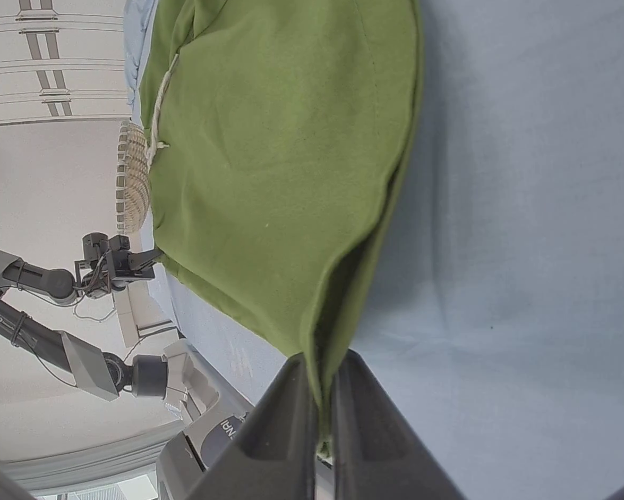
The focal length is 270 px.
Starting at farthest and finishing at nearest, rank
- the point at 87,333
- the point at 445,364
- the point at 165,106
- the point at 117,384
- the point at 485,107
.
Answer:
the point at 87,333, the point at 117,384, the point at 165,106, the point at 445,364, the point at 485,107

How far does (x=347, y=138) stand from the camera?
9.0 centimetres

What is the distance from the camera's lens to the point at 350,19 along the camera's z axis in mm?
74

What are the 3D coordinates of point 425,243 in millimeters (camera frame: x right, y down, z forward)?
(36, -1, 84)

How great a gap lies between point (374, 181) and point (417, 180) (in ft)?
0.045

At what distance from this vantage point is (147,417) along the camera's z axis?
3.000 metres

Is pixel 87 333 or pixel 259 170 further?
pixel 87 333

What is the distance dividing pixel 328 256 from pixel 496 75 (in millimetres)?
83

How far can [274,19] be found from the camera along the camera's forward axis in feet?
0.333

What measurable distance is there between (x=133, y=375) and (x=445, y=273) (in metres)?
0.567

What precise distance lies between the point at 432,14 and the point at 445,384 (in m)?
0.121

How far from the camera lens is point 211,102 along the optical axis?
164mm

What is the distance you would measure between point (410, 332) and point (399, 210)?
0.044 metres

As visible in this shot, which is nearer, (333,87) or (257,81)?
(333,87)

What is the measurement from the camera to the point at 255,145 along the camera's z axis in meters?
0.132

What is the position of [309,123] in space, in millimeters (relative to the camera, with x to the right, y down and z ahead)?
(-1, -48, 98)

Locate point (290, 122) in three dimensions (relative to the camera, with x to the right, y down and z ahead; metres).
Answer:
(-0.009, -0.053, 0.107)

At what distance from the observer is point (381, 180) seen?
0.082 metres

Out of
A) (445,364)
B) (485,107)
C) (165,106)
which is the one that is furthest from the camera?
(165,106)

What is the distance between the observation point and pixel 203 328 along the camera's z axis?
346 mm

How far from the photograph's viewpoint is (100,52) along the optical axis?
116.6cm

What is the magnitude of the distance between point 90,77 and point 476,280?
2358mm

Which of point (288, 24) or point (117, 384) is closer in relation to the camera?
point (288, 24)
